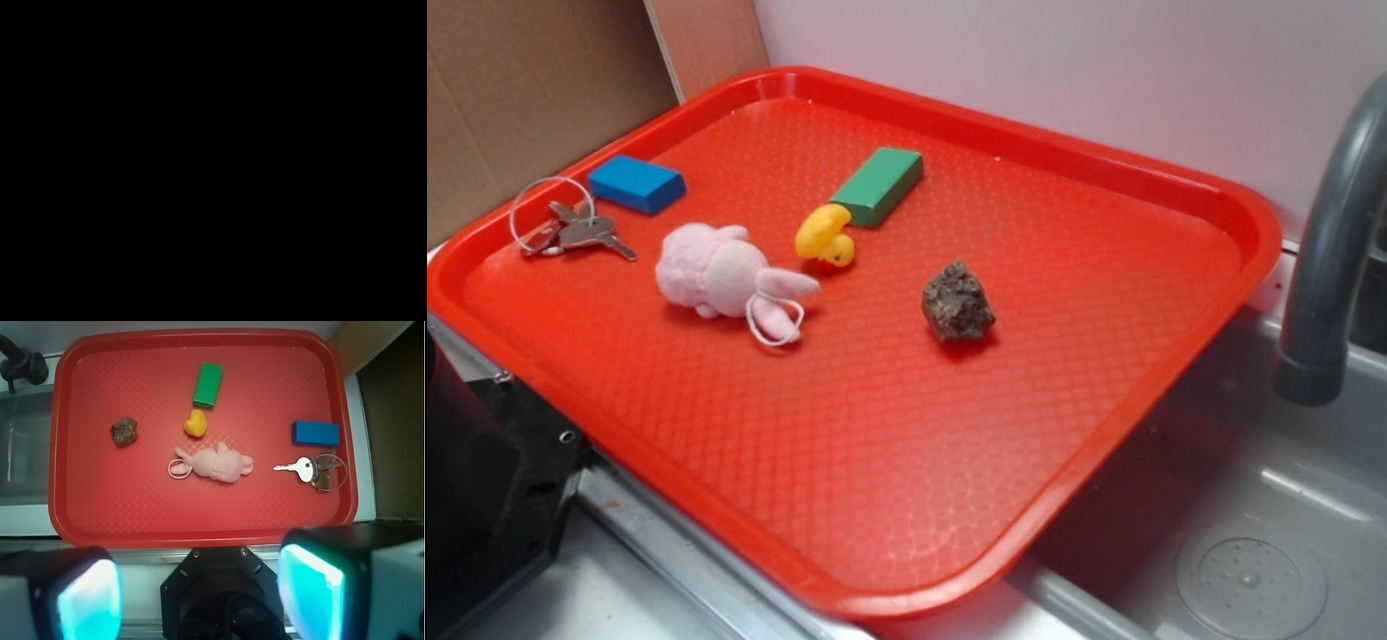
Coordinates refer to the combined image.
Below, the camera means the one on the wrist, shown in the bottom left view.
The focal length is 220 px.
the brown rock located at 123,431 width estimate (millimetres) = 36
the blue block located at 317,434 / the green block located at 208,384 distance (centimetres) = 16.5
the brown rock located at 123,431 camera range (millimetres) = 294
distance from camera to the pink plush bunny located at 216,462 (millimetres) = 281
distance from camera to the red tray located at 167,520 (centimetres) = 29.4
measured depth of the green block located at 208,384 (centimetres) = 30.5
